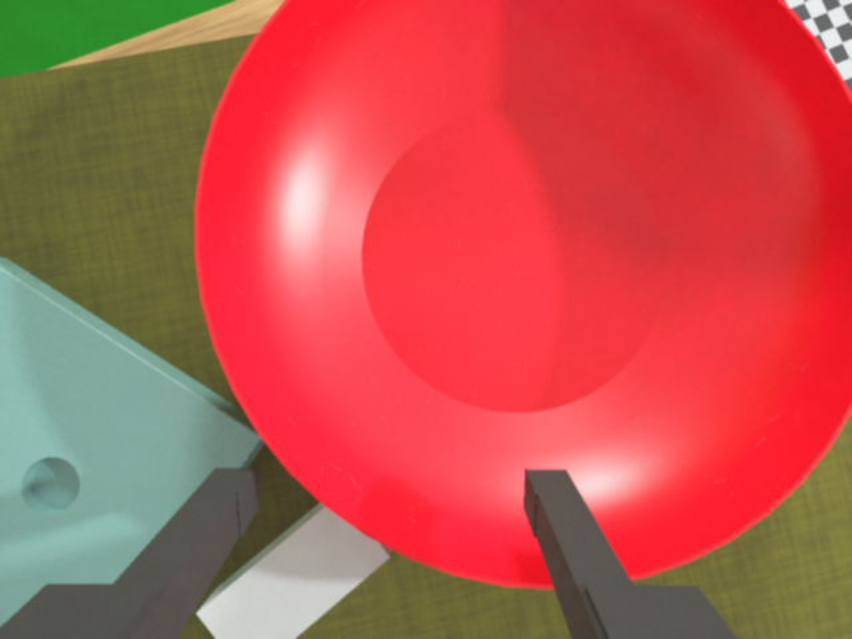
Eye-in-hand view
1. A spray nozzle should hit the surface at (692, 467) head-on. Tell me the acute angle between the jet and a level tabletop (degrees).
37°
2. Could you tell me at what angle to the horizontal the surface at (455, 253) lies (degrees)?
0°
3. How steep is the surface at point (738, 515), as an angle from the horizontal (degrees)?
86°
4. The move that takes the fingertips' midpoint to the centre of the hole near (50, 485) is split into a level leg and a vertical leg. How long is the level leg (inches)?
4.6 inches
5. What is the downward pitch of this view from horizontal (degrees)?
84°
